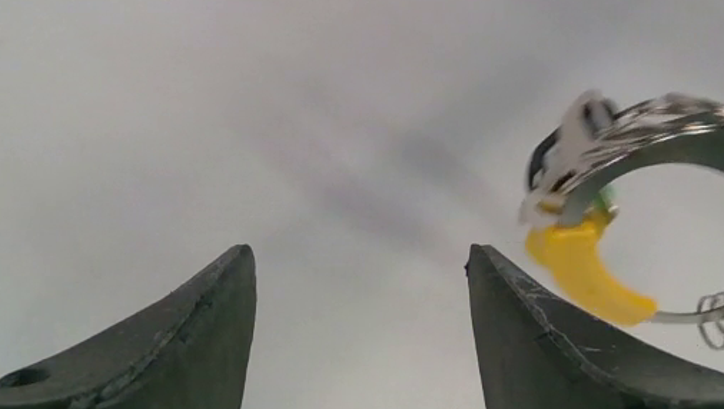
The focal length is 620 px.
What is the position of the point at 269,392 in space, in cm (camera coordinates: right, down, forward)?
(-4.4, 9.1, 30.0)

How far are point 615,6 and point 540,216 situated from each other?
0.333 meters

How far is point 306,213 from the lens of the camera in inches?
13.90

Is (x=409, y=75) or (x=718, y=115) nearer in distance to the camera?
(x=718, y=115)

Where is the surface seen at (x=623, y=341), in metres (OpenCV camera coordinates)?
(0.038, 0.020, 0.089)

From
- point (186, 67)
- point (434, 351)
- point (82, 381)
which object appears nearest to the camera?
point (82, 381)

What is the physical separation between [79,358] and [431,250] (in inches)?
10.68

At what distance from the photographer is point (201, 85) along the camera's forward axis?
0.403 metres

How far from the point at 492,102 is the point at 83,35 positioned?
0.284 metres

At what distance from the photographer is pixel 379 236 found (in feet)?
1.137

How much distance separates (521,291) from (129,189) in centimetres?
29.9

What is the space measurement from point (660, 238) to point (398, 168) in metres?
0.156

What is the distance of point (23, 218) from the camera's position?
1.139ft

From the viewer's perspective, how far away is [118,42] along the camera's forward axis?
0.422m

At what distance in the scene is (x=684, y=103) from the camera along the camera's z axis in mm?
158

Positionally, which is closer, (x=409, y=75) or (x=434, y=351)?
(x=434, y=351)

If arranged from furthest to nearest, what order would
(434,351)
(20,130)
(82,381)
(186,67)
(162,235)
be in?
(186,67)
(20,130)
(162,235)
(434,351)
(82,381)

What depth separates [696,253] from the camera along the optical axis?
346 mm

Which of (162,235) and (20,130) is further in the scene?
(20,130)

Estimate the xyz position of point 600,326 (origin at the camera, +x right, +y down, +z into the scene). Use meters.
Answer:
(0.037, 0.019, 0.095)

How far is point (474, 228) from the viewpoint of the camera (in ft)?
1.152

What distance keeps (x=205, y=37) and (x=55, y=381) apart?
0.386m

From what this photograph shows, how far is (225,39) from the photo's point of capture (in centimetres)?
42.6
